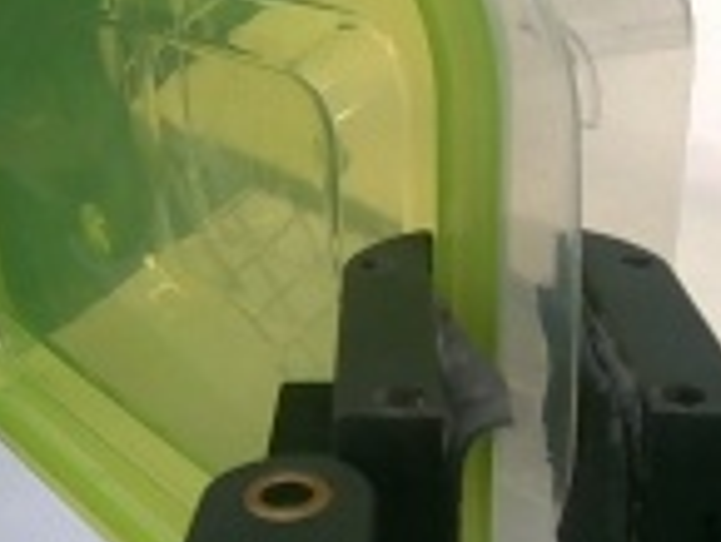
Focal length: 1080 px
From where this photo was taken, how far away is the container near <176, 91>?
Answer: 17.3 cm
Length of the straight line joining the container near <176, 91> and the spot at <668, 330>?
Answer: 10.9 cm
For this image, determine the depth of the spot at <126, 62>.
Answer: 17.6 cm
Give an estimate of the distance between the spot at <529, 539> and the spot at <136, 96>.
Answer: 11.2 cm
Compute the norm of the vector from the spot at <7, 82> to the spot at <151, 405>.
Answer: 6.6 cm
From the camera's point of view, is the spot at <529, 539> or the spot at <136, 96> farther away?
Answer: the spot at <136, 96>
